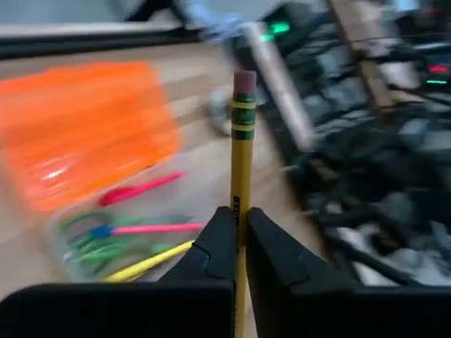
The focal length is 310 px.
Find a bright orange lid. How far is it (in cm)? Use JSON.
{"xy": [84, 128], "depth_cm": 37.1}
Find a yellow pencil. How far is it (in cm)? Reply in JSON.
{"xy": [244, 80], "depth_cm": 9.4}
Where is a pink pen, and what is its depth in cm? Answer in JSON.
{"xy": [125, 192], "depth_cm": 38.3}
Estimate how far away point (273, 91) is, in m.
0.705
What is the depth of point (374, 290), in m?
0.035
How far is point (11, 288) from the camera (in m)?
0.289
